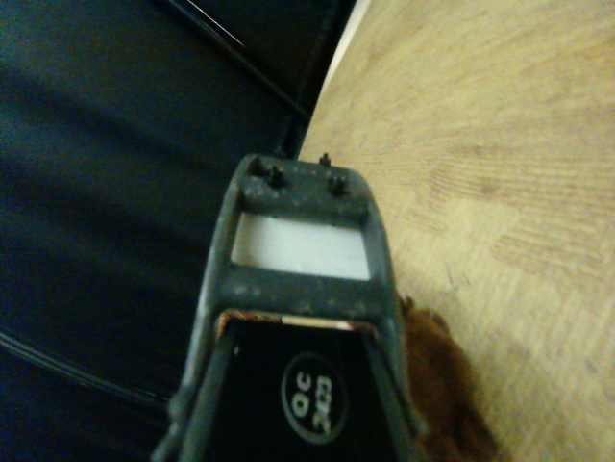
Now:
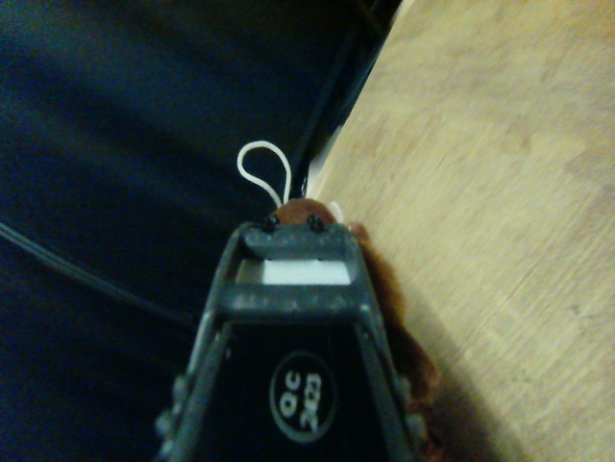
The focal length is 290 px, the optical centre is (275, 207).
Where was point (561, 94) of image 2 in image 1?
[364, 157]
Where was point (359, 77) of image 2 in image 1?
[294, 155]
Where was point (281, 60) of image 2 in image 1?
[226, 145]
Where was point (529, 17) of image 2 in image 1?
[361, 106]
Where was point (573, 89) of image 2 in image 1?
[368, 152]
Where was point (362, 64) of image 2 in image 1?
[296, 144]
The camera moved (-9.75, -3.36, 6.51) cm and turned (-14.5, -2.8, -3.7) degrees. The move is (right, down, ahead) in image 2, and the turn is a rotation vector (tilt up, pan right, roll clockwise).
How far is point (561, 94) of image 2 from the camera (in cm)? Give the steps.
Same point in image 1: (364, 157)
Lens distortion: too large to triangulate
Depth ≈ 19.5 cm
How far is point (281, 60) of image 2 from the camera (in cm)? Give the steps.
Same point in image 1: (226, 145)
Lens distortion: small
With the camera's turn undone = (226, 145) rotated by (14.5, 2.8, 3.7) degrees = (244, 60)
Parallax in x = 244 − 281 = -37 px
Pixels from centre = 244 − 275 = -31 px
Depth = (focal length × move right − pixels from centre × move ahead) / parallax = (290 × (-9.75) − (-31) × 6.51) / (-37) = (-2827.5 − (-201.81)) / (-37) = -2625.69 / (-37) = 71.0 cm
